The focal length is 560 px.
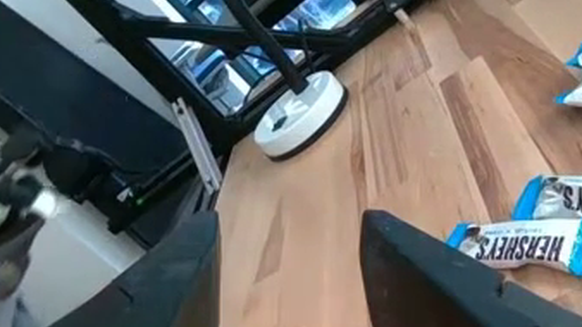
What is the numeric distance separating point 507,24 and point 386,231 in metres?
0.47

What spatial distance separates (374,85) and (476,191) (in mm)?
269

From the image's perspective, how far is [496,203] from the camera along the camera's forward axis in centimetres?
36.6

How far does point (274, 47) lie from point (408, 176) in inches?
11.77

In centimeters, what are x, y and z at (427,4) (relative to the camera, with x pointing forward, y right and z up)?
(69.1, 16.6, 19.5)

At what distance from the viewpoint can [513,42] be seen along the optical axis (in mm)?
489

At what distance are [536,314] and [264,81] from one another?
82.4 centimetres

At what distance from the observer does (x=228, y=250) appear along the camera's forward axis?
0.59 meters

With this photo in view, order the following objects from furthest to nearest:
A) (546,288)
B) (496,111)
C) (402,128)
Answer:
1. (402,128)
2. (496,111)
3. (546,288)

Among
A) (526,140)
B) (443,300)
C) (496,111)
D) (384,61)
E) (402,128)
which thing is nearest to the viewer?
(443,300)

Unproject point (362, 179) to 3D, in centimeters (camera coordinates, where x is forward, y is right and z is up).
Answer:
(50.5, 6.2, -1.4)

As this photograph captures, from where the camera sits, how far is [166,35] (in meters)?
0.78

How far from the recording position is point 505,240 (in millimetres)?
322

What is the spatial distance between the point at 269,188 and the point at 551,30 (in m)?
0.32

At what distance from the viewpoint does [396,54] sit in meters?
0.65

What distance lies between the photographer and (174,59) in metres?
0.84

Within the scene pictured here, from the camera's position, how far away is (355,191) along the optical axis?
50.0 centimetres

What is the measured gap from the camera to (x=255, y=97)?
2.826ft

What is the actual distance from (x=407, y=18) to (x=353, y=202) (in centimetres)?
31.1

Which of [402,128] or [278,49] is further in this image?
[278,49]

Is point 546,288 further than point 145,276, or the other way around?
point 546,288

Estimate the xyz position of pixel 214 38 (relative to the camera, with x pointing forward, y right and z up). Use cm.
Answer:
(77.9, -10.9, 17.6)

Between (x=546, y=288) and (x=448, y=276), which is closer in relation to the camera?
(x=448, y=276)
